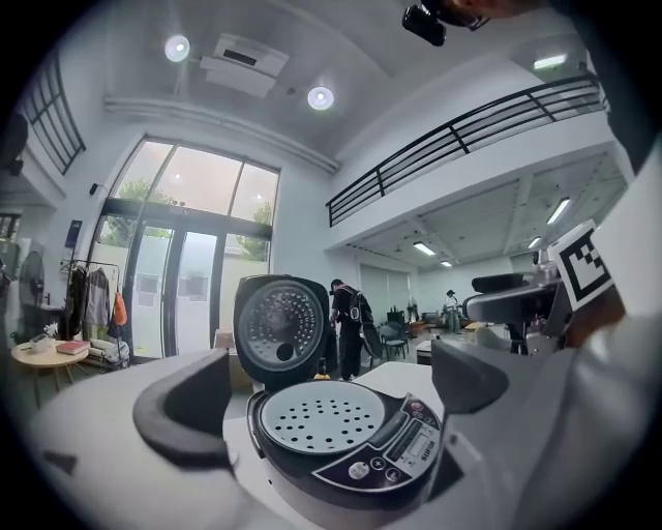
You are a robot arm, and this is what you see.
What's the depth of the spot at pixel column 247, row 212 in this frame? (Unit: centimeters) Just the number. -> 288.2
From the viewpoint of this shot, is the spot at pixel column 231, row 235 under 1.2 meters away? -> no
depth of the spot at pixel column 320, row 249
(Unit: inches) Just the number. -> 139.5
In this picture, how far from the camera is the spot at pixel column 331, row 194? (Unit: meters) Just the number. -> 3.946
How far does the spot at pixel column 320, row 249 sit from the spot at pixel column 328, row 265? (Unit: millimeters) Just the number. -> 407
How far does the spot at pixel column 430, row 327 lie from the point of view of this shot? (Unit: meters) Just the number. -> 5.509
